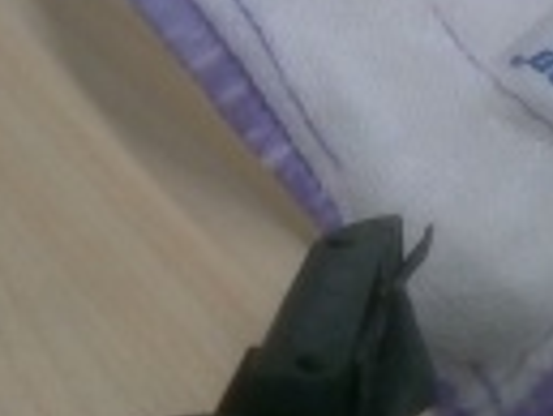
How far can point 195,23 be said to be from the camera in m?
0.14

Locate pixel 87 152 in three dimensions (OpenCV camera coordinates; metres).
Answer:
(-0.026, -0.008, 0.146)

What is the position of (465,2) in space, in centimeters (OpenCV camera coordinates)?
(2.7, -2.9, 12.9)

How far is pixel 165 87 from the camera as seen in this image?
0.483ft

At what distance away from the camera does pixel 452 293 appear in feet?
0.33

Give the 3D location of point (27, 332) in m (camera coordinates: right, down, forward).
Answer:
(-0.032, 0.017, 0.136)

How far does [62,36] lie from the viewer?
0.509 ft

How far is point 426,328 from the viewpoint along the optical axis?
0.10 m

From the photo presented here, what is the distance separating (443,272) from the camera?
0.334ft

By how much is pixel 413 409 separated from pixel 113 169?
68 mm

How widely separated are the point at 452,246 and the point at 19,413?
0.06m

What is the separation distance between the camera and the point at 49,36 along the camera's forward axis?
0.16 meters

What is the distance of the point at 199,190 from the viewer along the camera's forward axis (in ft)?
0.46

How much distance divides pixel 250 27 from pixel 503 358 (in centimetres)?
6.2

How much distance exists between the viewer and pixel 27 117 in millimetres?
150

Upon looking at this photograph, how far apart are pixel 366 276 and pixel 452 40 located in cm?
5.3

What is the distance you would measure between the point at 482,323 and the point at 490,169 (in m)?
0.02
